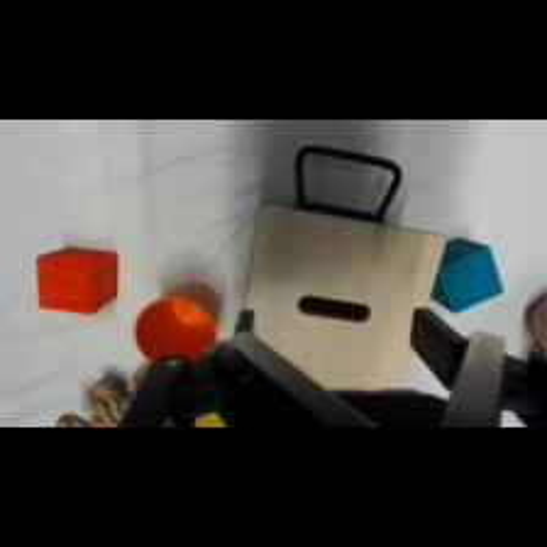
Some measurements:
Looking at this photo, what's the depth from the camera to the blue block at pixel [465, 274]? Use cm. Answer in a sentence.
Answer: The distance between the lens and the blue block at pixel [465, 274] is 30.6 cm.
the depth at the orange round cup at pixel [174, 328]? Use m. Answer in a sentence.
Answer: The orange round cup at pixel [174, 328] lies at roughly 0.342 m from the camera.
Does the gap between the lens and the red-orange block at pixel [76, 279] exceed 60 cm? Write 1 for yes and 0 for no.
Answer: 0
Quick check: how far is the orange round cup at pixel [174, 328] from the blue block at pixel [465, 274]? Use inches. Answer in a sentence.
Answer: Taking depth into account, the orange round cup at pixel [174, 328] and the blue block at pixel [465, 274] are 12.6 in apart.
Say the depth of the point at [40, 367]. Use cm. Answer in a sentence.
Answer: The distance from the camera to the point at [40, 367] is 37.3 cm.
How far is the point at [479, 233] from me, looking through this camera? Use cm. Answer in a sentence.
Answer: In this image, the depth of the point at [479, 233] is roughly 34.6 cm.
